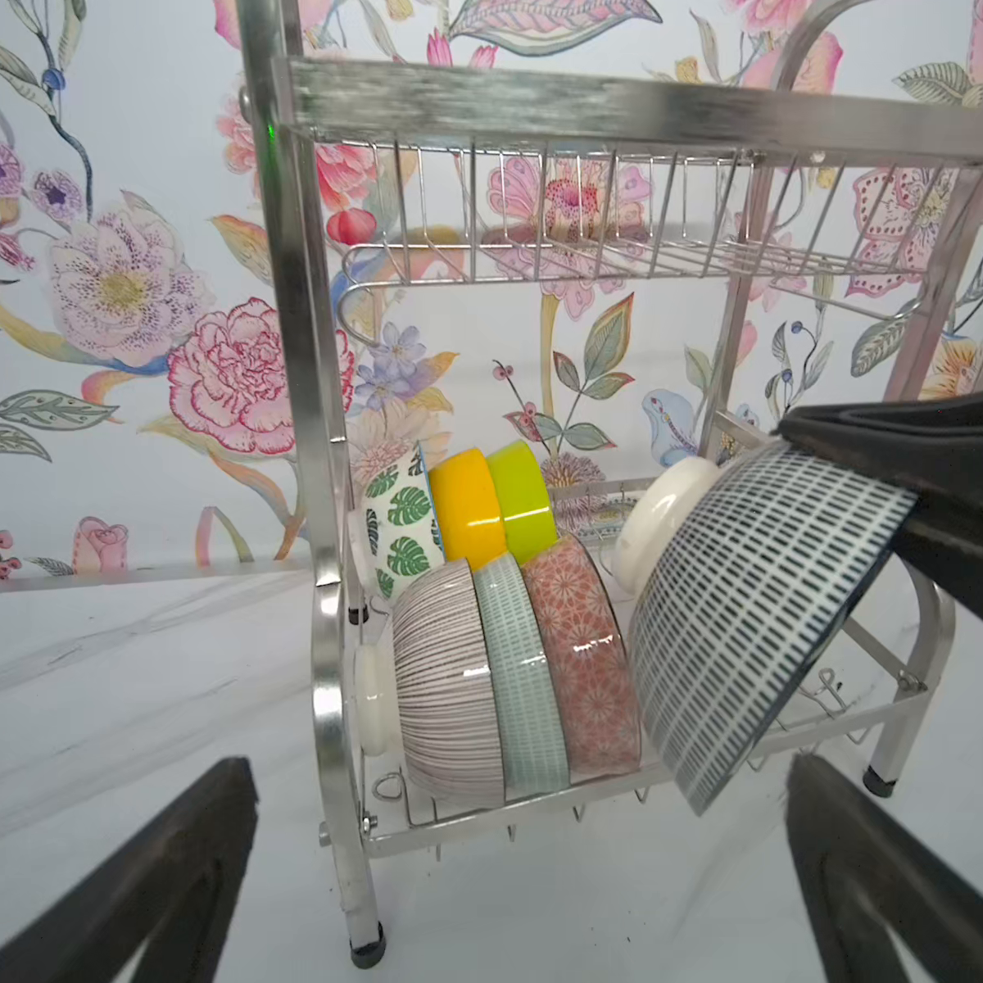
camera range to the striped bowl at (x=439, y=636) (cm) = 24
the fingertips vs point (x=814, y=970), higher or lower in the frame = higher
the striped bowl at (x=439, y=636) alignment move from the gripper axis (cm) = 3 left, then 8 down
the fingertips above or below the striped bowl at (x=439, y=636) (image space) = below
